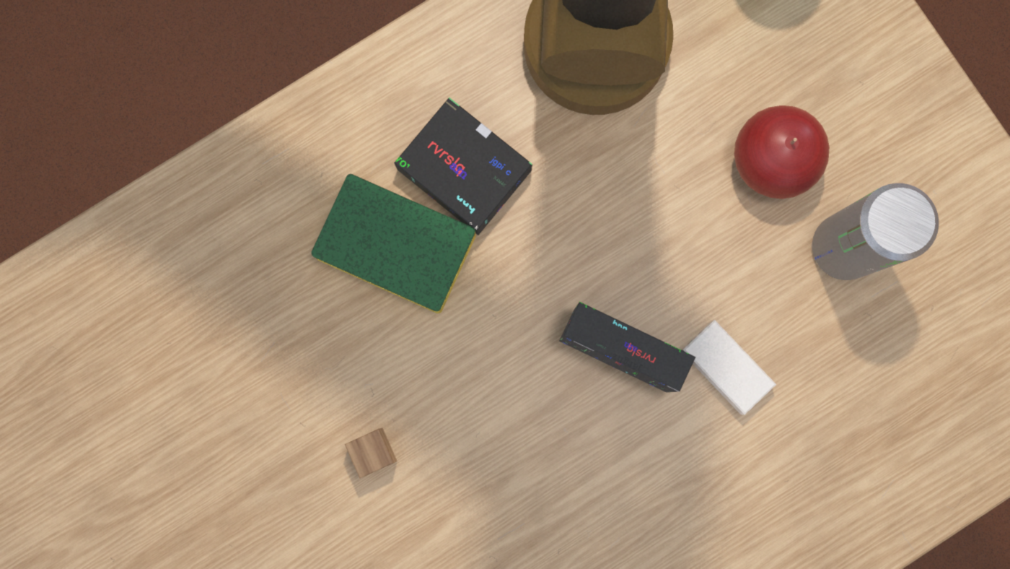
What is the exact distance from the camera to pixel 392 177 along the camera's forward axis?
91.9 cm

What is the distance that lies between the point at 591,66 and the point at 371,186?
0.195 metres

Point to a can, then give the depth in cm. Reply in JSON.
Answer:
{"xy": [876, 232], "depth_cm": 77.8}

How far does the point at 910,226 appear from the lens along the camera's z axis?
2.553 ft

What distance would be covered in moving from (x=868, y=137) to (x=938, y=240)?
0.098 meters

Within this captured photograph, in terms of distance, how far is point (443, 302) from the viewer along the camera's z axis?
2.904 feet

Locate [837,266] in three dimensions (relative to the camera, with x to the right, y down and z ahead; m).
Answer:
(0.250, -0.013, 0.869)

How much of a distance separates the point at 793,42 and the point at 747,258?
179 millimetres

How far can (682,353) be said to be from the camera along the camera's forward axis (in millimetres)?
830

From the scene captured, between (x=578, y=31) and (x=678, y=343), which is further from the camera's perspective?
(x=678, y=343)

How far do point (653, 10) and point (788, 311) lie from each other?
10.42 inches

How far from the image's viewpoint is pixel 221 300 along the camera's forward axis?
2.983 feet

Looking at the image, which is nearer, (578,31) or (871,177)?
(578,31)

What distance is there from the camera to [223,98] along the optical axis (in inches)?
73.14

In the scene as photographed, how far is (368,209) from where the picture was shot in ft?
2.917

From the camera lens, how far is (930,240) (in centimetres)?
77.8

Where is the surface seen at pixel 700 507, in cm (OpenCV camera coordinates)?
(15.0, 17.1, 89.2)

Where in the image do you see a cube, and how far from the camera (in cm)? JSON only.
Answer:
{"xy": [371, 453], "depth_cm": 86.9}

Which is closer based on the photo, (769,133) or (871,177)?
(769,133)
